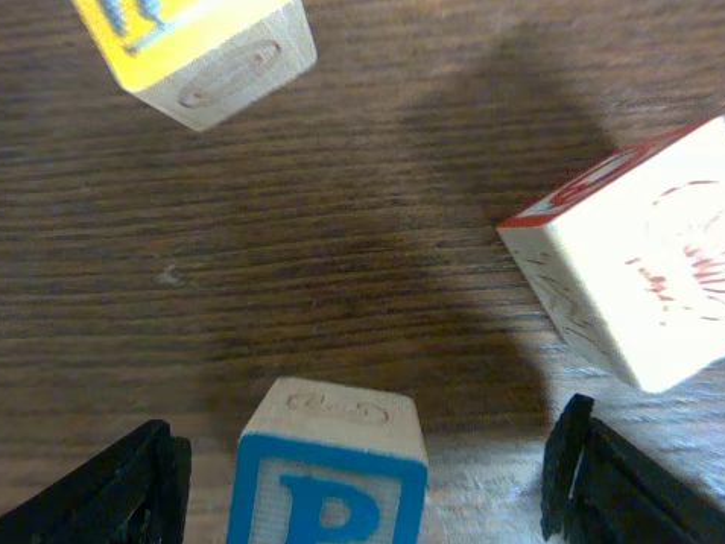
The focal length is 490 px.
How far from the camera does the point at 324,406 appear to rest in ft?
0.30

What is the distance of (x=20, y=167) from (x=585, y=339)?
123mm

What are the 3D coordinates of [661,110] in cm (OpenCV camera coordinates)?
(6.2, -3.3, 10.4)

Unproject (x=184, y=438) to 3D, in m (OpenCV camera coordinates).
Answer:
(-0.040, 0.038, 0.110)

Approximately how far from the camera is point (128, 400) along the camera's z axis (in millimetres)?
110

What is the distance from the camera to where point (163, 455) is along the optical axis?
0.09 meters

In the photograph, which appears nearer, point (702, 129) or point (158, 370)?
point (702, 129)

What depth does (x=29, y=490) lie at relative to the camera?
0.366ft

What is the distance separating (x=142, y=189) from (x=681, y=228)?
101 mm

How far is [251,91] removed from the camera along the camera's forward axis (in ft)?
0.32

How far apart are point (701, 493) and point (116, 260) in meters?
0.14

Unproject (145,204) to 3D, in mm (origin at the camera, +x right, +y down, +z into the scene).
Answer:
(-48, -15, 107)

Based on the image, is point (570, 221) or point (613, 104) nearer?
point (570, 221)

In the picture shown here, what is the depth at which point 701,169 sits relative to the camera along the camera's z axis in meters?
0.07

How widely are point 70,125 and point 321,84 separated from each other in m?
0.06

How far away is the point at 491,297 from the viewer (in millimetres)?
107

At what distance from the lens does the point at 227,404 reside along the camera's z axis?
0.11 m

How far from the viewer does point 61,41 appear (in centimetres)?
10.4

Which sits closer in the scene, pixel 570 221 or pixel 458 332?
pixel 570 221

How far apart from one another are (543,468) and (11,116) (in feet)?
0.46

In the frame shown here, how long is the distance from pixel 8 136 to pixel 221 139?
0.05 metres
